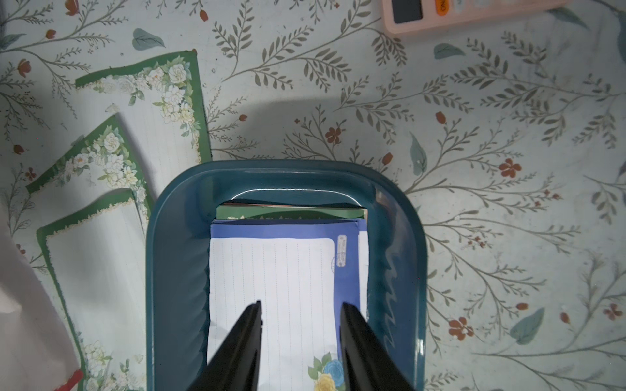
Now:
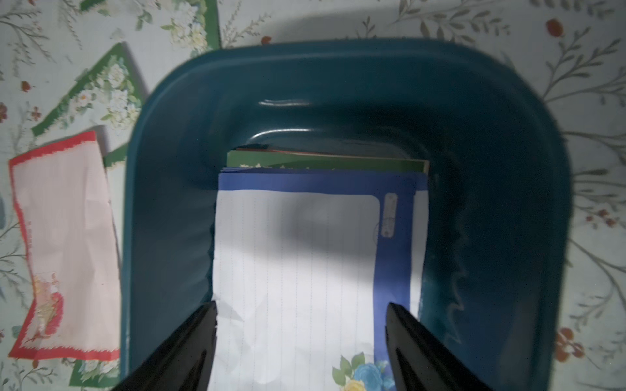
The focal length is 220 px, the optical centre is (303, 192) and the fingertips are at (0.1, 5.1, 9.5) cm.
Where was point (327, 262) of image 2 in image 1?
[299, 288]
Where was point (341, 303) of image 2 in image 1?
[312, 318]
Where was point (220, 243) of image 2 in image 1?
[215, 280]
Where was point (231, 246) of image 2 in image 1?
[223, 282]
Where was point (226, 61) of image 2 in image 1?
[216, 170]
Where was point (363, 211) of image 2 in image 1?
[323, 249]
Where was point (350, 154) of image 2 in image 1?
[310, 205]
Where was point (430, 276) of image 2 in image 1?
[372, 290]
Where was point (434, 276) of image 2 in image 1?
[375, 290]
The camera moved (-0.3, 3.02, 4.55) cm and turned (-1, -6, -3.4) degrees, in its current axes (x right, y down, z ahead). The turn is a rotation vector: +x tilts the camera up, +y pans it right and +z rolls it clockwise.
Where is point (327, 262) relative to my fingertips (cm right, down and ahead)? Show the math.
Same point in image 1: (299, 288)
Lens distortion: small, but non-square pixels can throw off triangulation
Depth ~ 13.2 cm
Right of the camera ~ 1.5 cm
Down from the camera ~ 4.0 cm
Offset = (right, down, depth) - fingertips = (1.5, 4.0, 13.2) - (0.1, 5.1, 9.5) = (1.4, -1.1, 3.7) cm
Between the fingers? no
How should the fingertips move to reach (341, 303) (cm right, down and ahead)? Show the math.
Same point in image 1: (312, 318)
Lens distortion: small
Without the rotation = (312, 318) rotated by (1, 6, 3.4) degrees = (328, 315)
Parallax in x = 328 - 341 = -13 px
Pixels from centre = 328 - 303 = 25 px
Depth = (focal length * move right - pixels from centre * move ahead) / parallax = (220 * (-0.3) - 25 * 4.55) / (-13) = (-66 - 113.75) / (-13) = -179.75 / (-13) = 13.8 cm
Right of the camera ~ 2.4 cm
Down from the camera ~ 6.6 cm
Offset = (right, down, depth) - fingertips = (2.4, 6.6, 13.8) - (0.1, 5.1, 9.5) = (2.3, 1.5, 4.3) cm
Between the fingers? no
